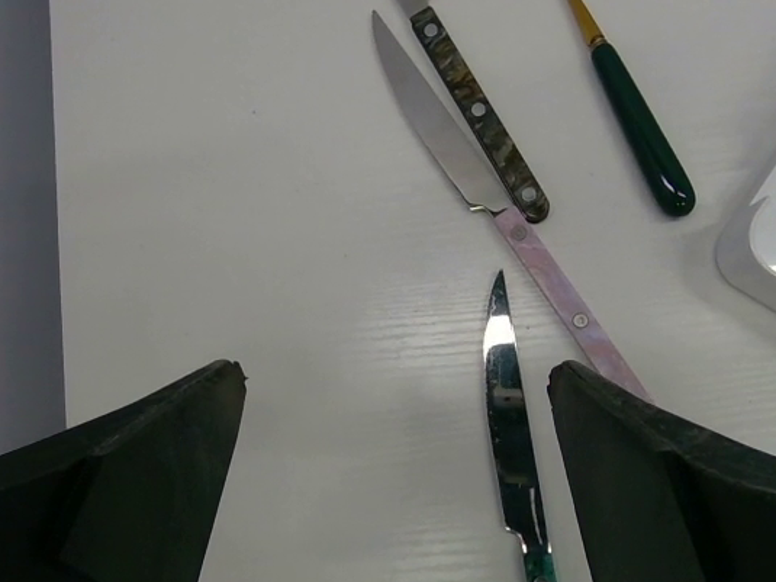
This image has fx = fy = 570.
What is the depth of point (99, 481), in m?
0.084
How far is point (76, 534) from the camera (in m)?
0.078
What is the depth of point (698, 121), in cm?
24.6
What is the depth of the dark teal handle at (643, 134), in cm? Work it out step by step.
Physical size ≈ 8.4 cm
Edges: (600, 46), (684, 215)
Size in pixels = sqrt((684 - 600)^2 + (215 - 46)^2) = 189 px
Distance = focal length * physical size / size in pixels = 570 * 8.4 / 189 = 25.3 cm
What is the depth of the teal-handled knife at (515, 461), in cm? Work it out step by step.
Physical size ≈ 1.6 cm
Edges: (497, 465), (534, 458)
Size in pixels = sqrt((534 - 497)^2 + (465 - 458)^2) = 38 px
Distance = focal length * physical size / size in pixels = 570 * 1.6 / 38 = 24.0 cm
